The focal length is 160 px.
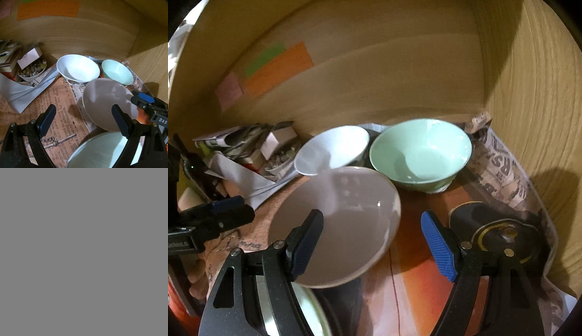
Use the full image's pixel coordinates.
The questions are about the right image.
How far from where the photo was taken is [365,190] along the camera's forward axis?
20.2 centimetres

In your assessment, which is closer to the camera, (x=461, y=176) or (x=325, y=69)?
(x=461, y=176)

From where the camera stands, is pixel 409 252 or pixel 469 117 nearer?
pixel 409 252

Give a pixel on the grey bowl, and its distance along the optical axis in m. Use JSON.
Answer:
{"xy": [337, 223], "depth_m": 0.208}

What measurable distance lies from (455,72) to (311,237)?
316mm

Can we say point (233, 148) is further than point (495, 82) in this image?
Yes

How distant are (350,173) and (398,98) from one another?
0.18 meters

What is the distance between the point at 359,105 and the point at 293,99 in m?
0.15

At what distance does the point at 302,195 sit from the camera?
209mm

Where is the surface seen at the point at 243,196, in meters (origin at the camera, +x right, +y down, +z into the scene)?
(-0.309, 0.065, 0.282)

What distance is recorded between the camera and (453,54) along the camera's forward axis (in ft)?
0.67

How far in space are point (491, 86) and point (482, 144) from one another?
11.2 cm

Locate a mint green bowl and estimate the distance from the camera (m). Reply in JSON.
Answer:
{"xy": [420, 153], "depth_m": 0.265}

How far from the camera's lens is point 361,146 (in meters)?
0.28

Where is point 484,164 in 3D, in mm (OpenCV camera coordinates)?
(176, -7, 216)

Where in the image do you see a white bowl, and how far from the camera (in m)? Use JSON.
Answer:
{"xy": [334, 151], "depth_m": 0.337}

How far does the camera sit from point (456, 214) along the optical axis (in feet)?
0.57

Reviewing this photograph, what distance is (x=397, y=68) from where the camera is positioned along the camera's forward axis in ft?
0.81

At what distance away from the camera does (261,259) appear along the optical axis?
0.187ft

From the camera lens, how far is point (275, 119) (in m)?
0.35
